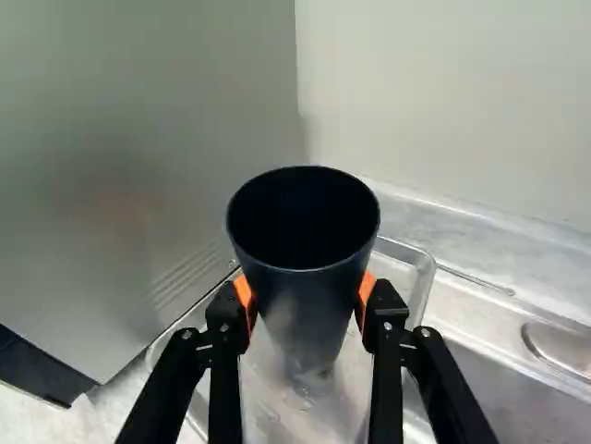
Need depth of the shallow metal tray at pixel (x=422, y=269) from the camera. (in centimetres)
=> 32.4 centimetres
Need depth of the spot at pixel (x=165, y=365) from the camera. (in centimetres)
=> 10.3 centimetres
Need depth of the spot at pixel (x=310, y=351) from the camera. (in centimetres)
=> 15.4 centimetres
